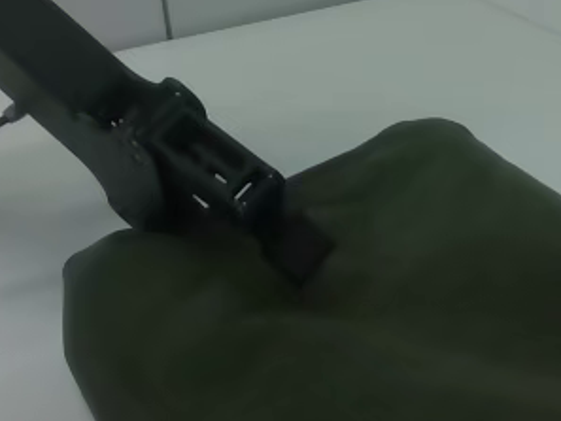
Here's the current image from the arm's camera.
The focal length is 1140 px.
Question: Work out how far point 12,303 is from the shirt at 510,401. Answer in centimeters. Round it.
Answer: Around 22 cm

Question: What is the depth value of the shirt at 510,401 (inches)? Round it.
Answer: Around 14 in

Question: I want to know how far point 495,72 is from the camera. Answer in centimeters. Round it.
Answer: Around 65 cm

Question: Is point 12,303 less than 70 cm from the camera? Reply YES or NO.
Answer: YES

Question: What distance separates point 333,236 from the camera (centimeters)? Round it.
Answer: Around 47 cm

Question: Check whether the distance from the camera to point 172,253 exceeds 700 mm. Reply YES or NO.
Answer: NO

